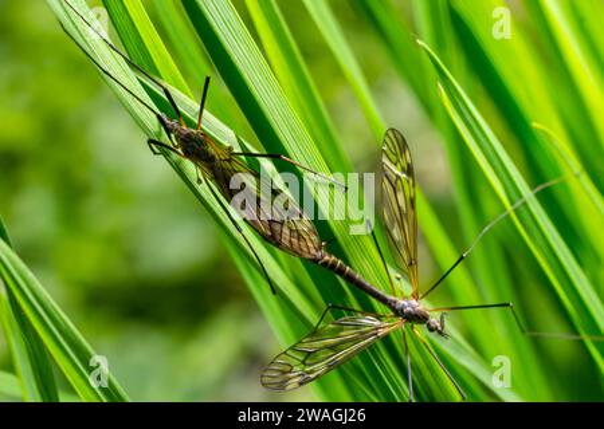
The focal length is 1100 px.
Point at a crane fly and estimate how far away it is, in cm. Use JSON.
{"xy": [400, 306], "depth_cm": 10.7}
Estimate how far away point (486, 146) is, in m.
0.097
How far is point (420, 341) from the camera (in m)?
0.104
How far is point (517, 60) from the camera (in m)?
0.104
